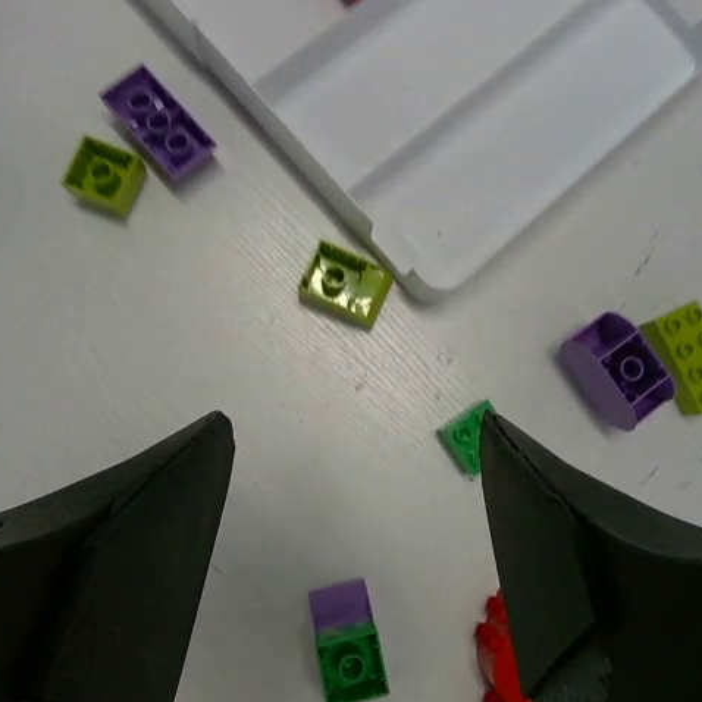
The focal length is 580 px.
Q: From the camera's view, can you rule out the square green four-stud brick at 458,433 being to the left of the purple lego at 616,367?
A: No.
Q: If the purple lego at 616,367 were shoved to the left across the picture, would it head toward the middle or the edge?
A: The middle.
Q: To crop away whatever lies beyond the square green four-stud brick at 458,433, on the side opposite the purple brick at 341,605, which edge of the image would you trim, right or left?
A: Right.
